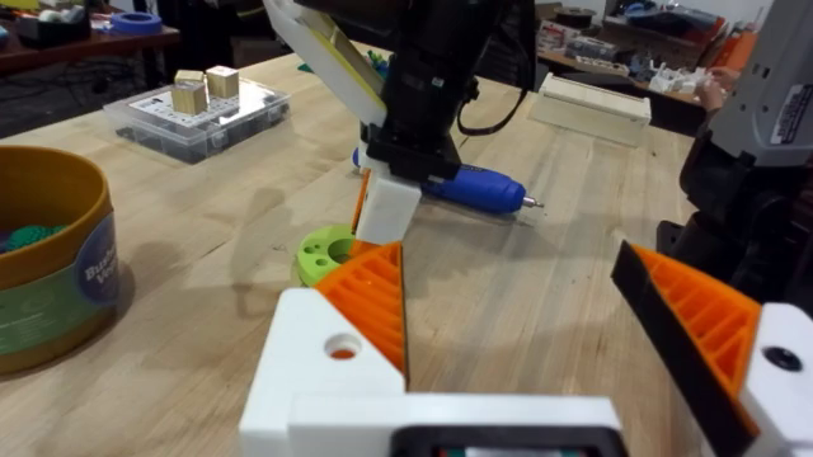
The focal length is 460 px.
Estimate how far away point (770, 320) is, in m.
0.116
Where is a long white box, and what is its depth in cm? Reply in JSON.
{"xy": [597, 109], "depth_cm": 80.7}
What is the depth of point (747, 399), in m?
0.098
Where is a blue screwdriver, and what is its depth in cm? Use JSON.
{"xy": [469, 189], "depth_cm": 52.7}
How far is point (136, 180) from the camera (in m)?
0.485
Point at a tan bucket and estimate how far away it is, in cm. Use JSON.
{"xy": [51, 272], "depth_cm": 26.4}
